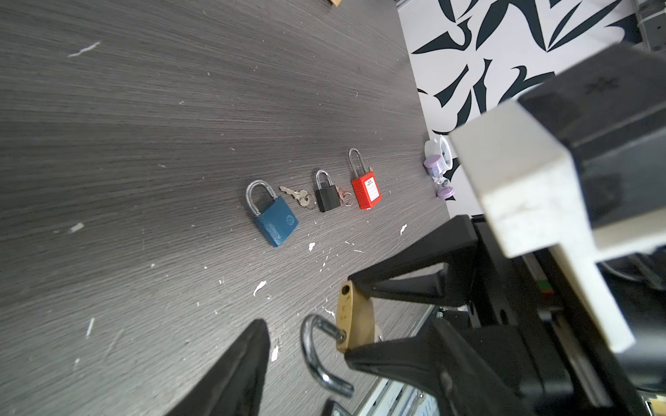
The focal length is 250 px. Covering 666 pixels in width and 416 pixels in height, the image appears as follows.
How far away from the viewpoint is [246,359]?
86 millimetres

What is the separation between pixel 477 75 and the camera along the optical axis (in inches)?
24.76

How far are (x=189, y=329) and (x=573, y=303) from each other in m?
0.233

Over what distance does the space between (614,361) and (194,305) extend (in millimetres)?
237

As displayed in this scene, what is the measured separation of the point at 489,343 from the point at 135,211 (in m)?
0.226

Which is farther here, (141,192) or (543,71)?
(543,71)

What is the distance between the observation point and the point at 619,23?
45.3 cm

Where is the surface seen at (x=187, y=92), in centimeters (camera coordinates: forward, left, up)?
(22.3, 12.8, 9.7)

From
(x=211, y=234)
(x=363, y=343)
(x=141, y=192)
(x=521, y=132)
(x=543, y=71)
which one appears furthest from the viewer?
(x=543, y=71)

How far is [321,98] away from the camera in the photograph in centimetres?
35.8

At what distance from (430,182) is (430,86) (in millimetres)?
295

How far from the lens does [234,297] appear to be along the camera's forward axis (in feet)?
0.744

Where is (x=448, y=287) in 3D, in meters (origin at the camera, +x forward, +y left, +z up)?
(0.151, -0.071, -0.045)

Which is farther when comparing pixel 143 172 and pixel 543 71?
pixel 543 71

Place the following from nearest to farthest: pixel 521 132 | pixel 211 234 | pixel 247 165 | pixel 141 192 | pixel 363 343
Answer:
pixel 521 132 < pixel 363 343 < pixel 141 192 < pixel 211 234 < pixel 247 165

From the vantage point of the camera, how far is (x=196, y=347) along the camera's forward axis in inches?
7.92

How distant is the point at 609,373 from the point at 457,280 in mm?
68

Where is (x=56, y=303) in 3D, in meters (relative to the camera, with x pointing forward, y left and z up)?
(0.155, 0.158, -0.050)

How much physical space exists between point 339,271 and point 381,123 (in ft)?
0.954

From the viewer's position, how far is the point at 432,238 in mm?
138

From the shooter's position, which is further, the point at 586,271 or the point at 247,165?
the point at 247,165

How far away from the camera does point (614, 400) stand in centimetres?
8.0

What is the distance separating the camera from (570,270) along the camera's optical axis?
7.0 cm
